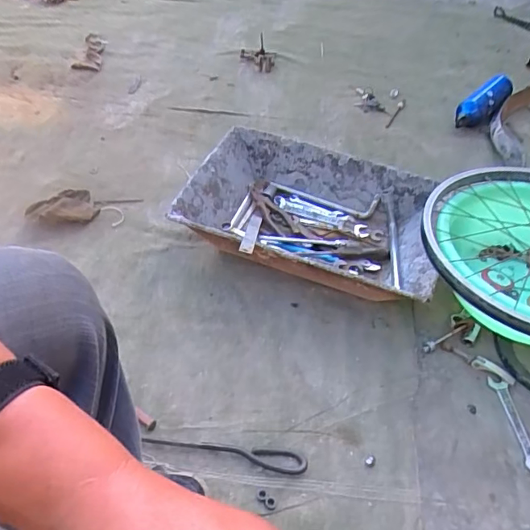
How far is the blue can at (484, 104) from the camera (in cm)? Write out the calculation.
Endpoints: (455, 126), (511, 81)
Physical size ≈ 17.3 cm
Size in the image = √((511 - 455)² + (126 - 81)²) = 72 px
Focal length ≈ 510 px
Depth = focal length · physical size / size in the image = 510 · 17.3 / 72 = 122.5 cm
